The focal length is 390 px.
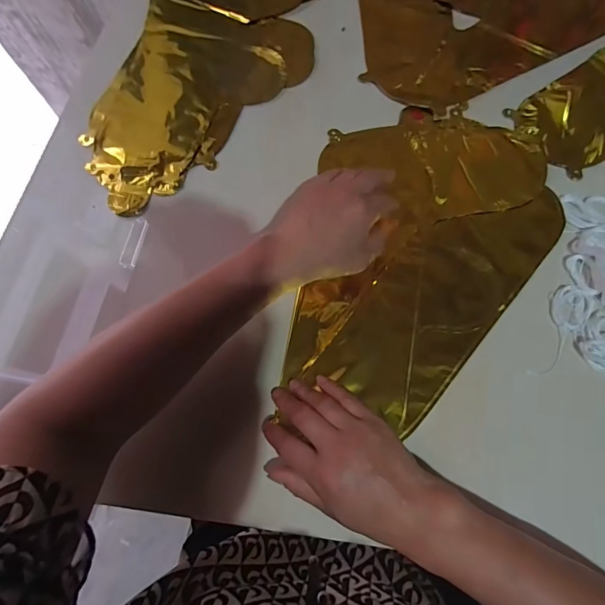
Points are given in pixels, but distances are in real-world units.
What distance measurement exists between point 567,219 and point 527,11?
33.9cm

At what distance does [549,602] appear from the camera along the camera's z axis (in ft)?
0.814

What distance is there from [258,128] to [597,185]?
400 millimetres

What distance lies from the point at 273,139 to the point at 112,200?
19.2 centimetres

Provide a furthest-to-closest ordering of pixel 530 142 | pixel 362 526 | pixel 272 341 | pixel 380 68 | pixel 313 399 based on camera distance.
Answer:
1. pixel 380 68
2. pixel 530 142
3. pixel 272 341
4. pixel 313 399
5. pixel 362 526

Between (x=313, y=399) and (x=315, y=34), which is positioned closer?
(x=313, y=399)

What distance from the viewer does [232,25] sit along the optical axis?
53.6 centimetres

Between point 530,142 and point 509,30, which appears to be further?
point 509,30

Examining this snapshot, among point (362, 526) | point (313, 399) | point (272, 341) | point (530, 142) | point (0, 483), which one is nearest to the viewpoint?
point (0, 483)

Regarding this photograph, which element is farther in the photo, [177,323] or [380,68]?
[380,68]

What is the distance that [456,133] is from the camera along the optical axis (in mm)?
455

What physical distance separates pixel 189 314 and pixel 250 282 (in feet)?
0.168

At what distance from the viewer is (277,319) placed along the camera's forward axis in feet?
1.276

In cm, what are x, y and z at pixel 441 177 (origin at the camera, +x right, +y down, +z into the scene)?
(16.0, -14.4, 43.2)

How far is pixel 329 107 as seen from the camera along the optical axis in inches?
18.69

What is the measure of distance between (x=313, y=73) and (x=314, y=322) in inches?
13.14

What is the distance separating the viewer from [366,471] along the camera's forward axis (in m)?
0.284

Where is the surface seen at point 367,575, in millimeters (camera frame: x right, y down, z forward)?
(62, 253, 357)

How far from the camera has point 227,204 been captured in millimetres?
436

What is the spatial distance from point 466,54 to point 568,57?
0.135 m

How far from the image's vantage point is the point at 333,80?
49.0 centimetres

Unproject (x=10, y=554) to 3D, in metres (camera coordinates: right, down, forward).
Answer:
(-0.140, 0.122, 0.200)

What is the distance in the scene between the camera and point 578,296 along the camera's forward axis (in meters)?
0.373
